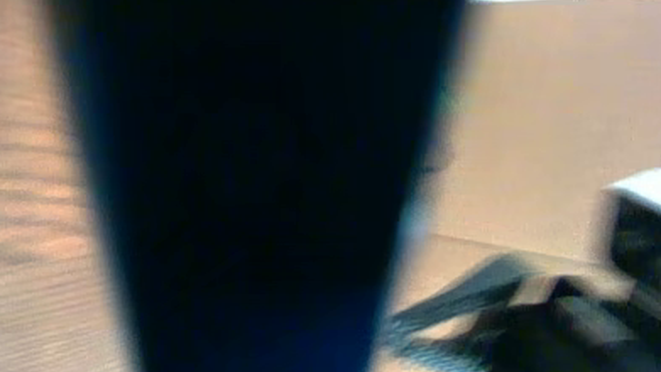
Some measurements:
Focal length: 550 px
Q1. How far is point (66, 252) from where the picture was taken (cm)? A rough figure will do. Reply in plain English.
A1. The z-distance from the camera to point (66, 252) is 31cm.

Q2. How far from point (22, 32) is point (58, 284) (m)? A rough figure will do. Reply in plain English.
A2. The distance separating point (58, 284) and point (22, 32) is roughly 0.14m.

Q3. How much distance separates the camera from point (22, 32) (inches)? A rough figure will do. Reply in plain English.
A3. Looking through the camera, point (22, 32) is about 10in away.

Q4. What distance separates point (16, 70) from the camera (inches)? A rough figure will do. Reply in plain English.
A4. From the lens, point (16, 70) is about 10in away.

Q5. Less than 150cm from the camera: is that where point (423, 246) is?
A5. yes

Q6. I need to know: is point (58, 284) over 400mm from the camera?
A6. no

